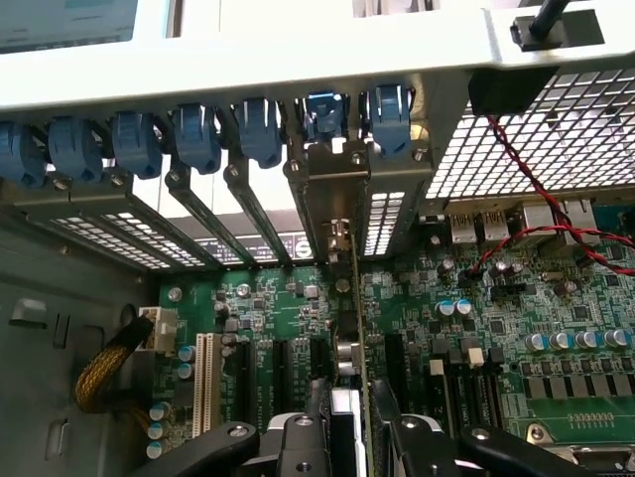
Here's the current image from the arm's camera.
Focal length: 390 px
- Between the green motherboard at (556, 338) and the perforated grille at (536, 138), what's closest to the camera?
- The perforated grille is the nearer one.
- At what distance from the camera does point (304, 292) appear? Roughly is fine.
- Maybe 23 centimeters.
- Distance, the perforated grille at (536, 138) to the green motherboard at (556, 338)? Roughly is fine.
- It's about 11 centimeters.
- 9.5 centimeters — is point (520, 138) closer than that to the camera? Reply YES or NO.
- NO.
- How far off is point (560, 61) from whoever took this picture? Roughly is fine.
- It's roughly 9 centimeters from the lens.
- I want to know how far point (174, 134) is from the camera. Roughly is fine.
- Close to 13 centimeters.
